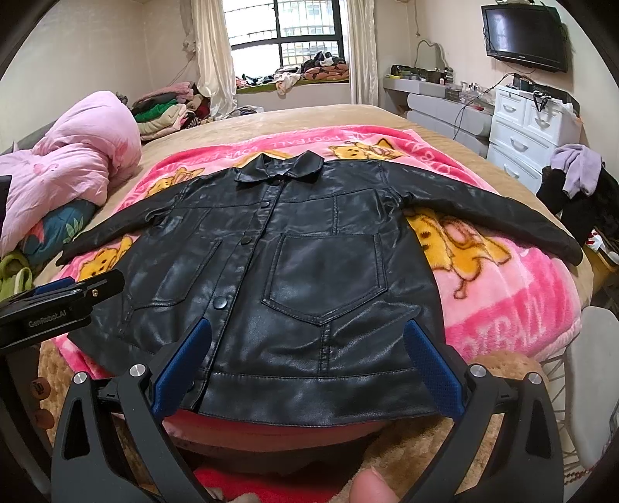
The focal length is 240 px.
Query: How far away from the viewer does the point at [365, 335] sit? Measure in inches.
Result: 7.4
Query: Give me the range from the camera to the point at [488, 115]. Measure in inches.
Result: 40.5
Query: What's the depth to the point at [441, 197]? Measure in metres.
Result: 0.324
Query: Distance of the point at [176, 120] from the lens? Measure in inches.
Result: 64.8
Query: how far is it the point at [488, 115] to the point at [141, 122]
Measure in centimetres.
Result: 281.8
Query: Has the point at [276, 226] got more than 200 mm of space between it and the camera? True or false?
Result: True.
